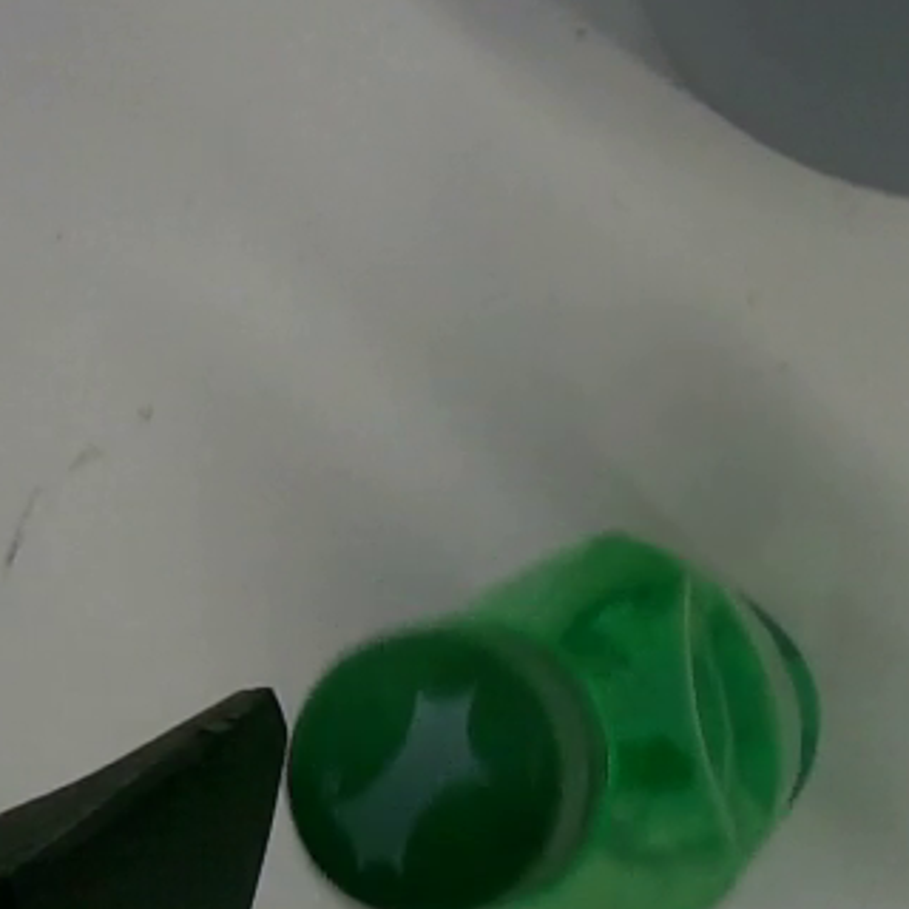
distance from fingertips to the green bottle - 4.2 centimeters.
